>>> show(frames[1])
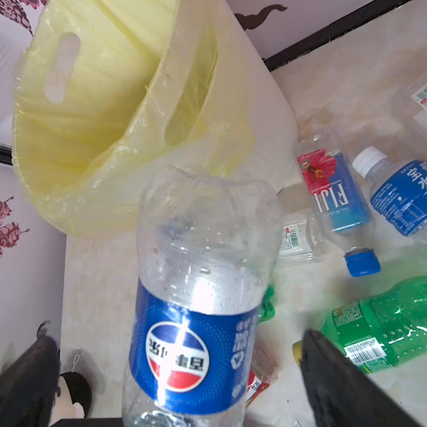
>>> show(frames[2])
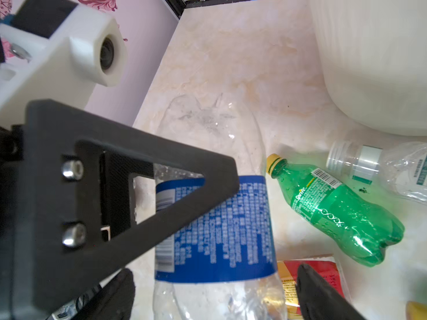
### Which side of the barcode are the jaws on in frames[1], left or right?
left

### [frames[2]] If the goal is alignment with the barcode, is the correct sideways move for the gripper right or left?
right

